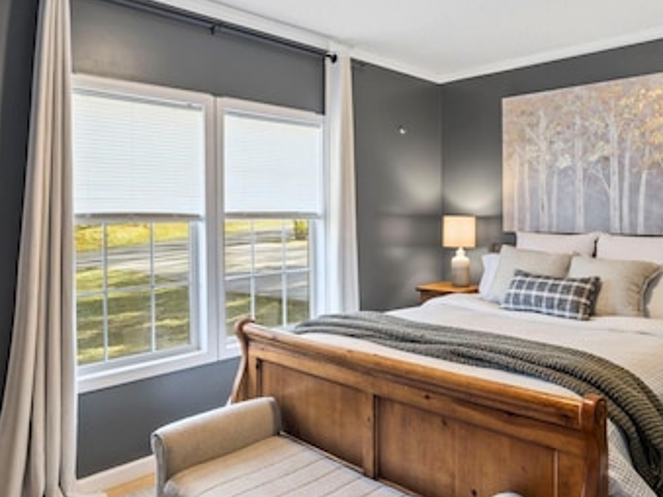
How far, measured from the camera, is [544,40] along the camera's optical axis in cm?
367

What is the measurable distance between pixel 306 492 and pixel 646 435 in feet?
3.70

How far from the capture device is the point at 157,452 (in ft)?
6.99

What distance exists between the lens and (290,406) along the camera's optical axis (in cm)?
251

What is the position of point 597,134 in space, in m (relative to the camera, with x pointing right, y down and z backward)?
(1.86, -0.80, -3.65)

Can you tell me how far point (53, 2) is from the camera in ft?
8.37

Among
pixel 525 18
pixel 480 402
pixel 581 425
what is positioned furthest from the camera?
pixel 525 18

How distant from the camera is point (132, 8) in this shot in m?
2.93

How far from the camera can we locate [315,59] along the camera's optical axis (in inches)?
148

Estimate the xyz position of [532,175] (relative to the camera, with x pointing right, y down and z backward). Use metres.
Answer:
(1.53, -0.56, -4.03)

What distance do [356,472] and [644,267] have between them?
198cm

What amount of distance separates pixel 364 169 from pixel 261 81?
1071 mm

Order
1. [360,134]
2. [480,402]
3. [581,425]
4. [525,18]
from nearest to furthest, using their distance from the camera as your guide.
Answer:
[581,425] → [480,402] → [525,18] → [360,134]

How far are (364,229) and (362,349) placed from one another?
6.43 ft

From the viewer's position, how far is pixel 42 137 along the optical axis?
2545 mm

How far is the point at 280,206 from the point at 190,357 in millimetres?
1078

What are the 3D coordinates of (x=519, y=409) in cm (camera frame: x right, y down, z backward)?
(57, 48, -165)

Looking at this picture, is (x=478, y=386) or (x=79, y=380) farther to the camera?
(x=79, y=380)

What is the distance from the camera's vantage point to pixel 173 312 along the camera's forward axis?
3.25 metres

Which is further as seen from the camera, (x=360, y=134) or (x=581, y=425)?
(x=360, y=134)

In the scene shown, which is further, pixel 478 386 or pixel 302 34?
pixel 302 34

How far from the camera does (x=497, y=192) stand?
432cm

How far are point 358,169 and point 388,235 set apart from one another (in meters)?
0.61
